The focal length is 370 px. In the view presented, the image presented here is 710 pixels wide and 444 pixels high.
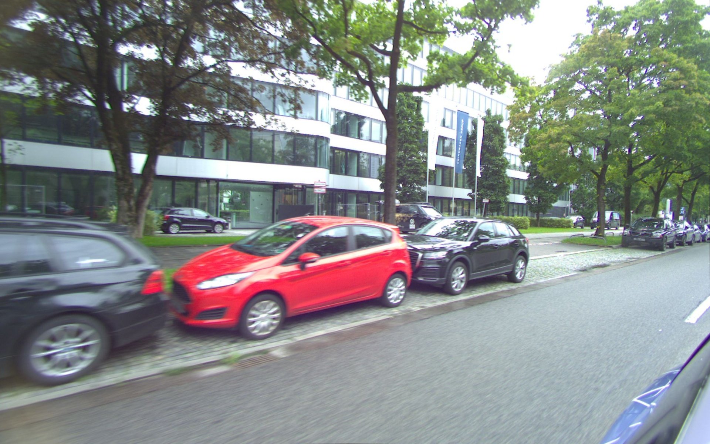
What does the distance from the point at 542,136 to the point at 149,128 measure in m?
18.7

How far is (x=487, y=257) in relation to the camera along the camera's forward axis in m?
7.85

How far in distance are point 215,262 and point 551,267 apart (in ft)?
34.1

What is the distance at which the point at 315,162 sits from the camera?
3001cm

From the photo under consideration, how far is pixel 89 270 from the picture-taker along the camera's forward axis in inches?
135

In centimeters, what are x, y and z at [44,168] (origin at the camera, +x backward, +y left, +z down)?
(-1896, 1580, -246)

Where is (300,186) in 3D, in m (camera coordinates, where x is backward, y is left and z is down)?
(-27.49, 3.69, -2.25)

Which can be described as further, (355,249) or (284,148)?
(284,148)

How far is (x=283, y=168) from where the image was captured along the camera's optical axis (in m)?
25.4

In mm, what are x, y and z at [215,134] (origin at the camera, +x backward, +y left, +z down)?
(-16760, 6179, -3655)

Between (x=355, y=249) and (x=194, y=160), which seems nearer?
(x=355, y=249)

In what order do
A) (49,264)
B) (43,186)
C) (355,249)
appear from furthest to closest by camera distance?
(43,186), (355,249), (49,264)

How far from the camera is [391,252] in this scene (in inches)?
240

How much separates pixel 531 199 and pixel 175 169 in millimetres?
43077

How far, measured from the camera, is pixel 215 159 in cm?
2355

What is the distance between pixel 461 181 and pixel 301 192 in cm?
2110

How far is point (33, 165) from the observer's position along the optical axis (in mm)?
18668

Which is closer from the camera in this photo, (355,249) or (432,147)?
(355,249)

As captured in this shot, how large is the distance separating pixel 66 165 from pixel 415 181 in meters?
23.3

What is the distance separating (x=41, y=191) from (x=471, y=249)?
21.2 metres

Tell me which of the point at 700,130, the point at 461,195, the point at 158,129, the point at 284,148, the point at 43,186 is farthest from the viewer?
the point at 461,195

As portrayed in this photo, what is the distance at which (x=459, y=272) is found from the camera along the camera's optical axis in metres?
7.29

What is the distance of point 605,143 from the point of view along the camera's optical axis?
71.2 ft
